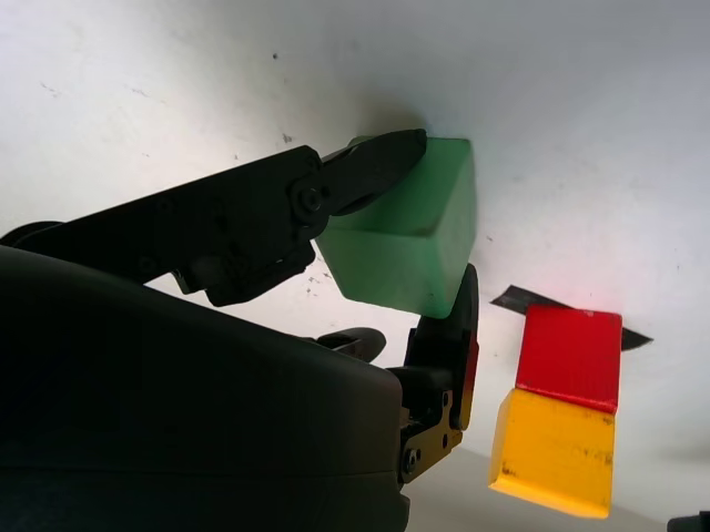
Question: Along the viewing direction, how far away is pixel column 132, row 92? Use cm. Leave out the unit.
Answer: 19.8

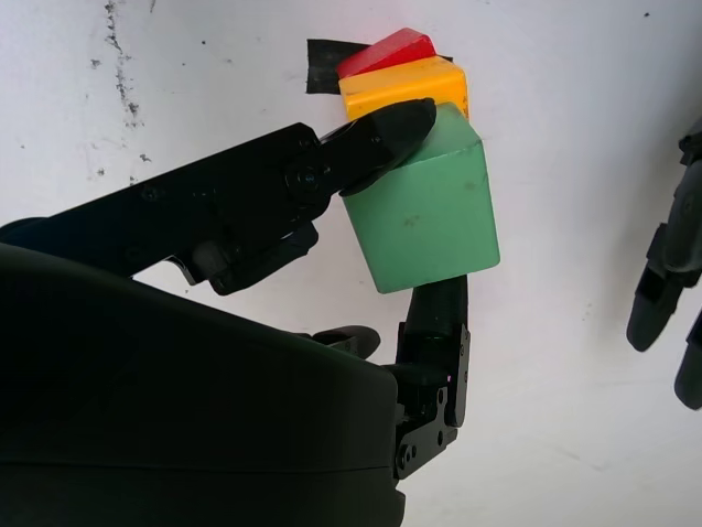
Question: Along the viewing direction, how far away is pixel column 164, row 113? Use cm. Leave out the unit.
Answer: 26.0

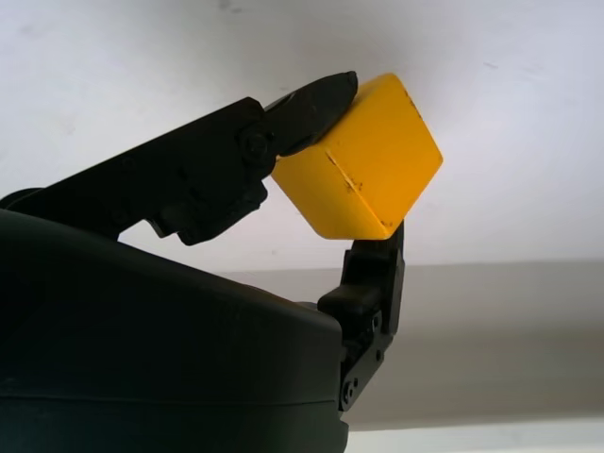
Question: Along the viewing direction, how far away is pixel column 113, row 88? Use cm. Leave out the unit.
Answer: 24.3

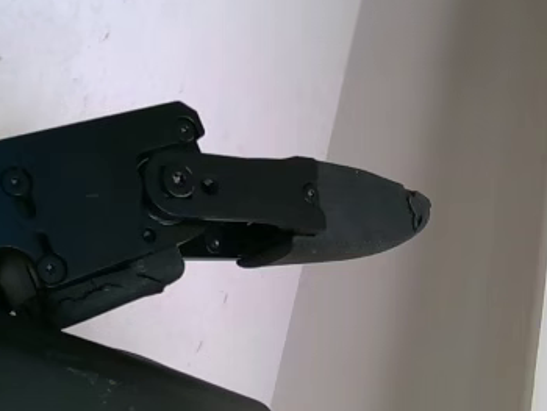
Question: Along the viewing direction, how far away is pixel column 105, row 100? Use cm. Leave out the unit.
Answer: 32.9

